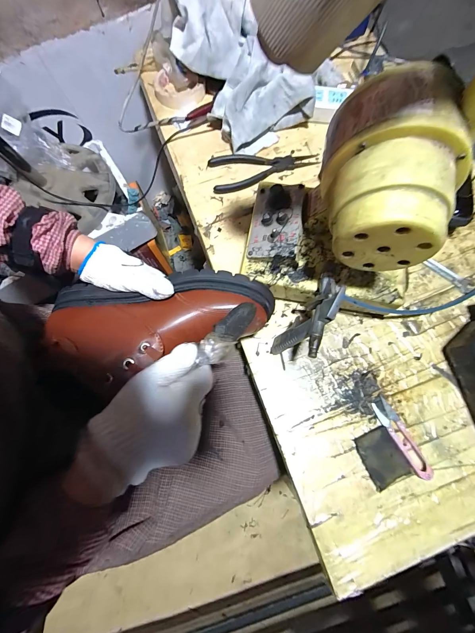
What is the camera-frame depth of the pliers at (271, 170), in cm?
47.0
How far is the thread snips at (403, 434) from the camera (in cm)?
33.5
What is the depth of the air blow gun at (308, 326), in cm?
33.0
